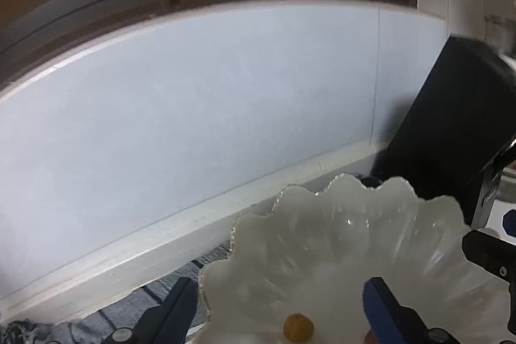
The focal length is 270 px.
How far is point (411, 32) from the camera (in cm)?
29.1
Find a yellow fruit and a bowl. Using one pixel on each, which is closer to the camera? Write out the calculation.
Yellow fruit: pixel (298, 328), depth ~ 21.4 cm
Bowl: pixel (429, 214), depth ~ 26.4 cm
Depths: 21.4 < 26.4
Answer: yellow fruit
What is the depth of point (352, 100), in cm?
31.5
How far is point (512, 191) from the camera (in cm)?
31.9
